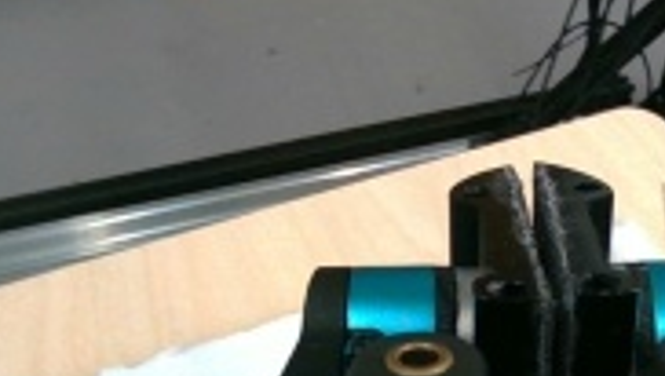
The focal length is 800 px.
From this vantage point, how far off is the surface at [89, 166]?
around 56.4 in
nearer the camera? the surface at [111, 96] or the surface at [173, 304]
the surface at [173, 304]
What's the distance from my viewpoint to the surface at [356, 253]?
around 16.1 in
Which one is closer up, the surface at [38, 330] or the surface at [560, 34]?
the surface at [38, 330]
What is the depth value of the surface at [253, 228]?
around 17.0 in
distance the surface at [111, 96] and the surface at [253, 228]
around 46.8 in
